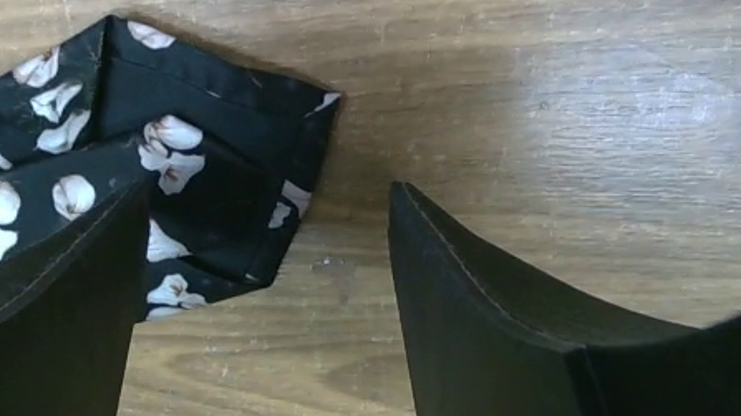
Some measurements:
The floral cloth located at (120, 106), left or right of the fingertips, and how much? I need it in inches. 1.4 in to the left.
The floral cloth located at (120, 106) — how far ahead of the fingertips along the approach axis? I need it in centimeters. About 2.1 cm.
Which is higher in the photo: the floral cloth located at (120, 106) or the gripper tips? The floral cloth located at (120, 106).
